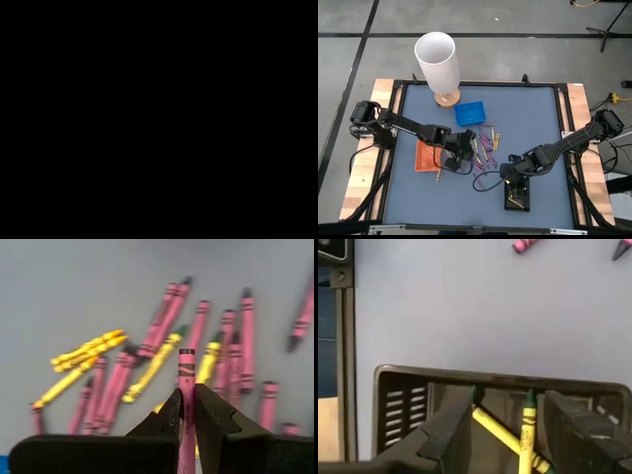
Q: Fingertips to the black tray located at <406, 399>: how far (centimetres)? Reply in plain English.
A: The gap from the gripper tips to the black tray located at <406, 399> is around 12.3 cm.
